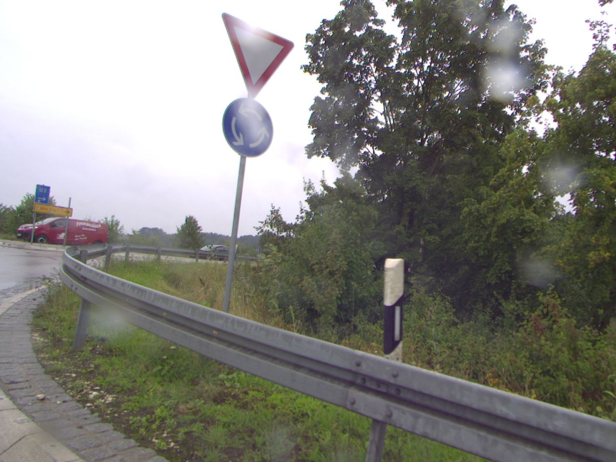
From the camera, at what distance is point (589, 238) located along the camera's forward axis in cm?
690

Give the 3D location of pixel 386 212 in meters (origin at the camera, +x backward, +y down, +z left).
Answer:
(-17.01, -0.66, -2.90)

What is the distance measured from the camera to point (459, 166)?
52.7ft

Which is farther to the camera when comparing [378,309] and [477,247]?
[477,247]

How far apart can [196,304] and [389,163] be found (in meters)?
8.16

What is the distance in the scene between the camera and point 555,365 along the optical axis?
20.0 feet

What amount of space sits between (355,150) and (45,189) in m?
18.2

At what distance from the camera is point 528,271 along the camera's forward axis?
1195 cm

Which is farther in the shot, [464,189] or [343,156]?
[343,156]

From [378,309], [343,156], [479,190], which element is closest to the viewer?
[378,309]

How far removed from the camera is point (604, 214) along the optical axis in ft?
24.5

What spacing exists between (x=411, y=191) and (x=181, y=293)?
7919 mm

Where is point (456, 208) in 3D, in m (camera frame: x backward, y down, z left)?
(-14.67, -0.72, -4.82)

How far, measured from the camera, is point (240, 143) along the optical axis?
5.02 m

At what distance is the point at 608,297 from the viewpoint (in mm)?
7060

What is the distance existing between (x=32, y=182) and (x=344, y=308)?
22495mm

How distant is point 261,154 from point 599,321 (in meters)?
7.70

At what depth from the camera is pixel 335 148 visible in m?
15.4

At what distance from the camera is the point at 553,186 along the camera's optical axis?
881 cm

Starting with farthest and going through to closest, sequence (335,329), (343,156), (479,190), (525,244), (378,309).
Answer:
(343,156), (479,190), (525,244), (378,309), (335,329)

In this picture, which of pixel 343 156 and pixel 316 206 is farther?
pixel 343 156

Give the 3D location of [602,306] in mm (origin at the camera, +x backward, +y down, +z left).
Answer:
(-8766, 1457, -5967)

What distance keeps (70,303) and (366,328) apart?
4314mm
